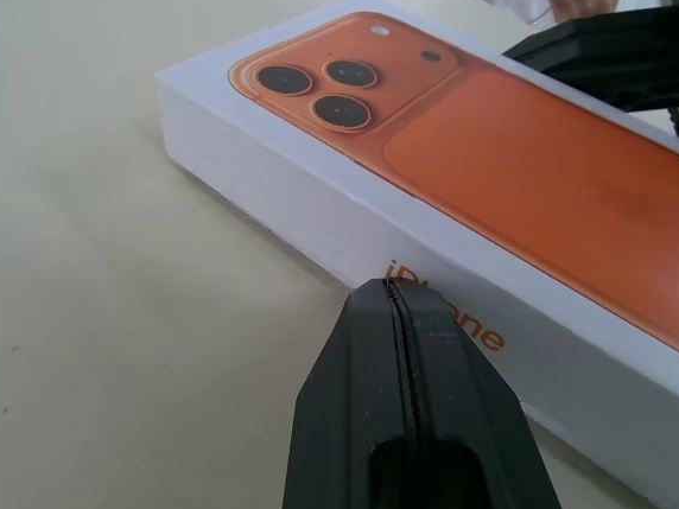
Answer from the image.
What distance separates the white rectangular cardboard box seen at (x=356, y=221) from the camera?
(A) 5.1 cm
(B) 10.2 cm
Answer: B
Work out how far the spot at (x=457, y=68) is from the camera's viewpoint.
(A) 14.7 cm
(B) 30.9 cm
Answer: A
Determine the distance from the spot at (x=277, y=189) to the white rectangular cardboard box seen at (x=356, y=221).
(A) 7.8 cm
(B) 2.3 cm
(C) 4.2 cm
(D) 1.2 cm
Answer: B
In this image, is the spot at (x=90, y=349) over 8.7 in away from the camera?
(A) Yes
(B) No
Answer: B
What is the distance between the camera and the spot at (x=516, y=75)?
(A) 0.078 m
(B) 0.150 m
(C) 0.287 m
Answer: B
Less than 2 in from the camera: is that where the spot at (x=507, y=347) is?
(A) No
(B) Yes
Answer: A
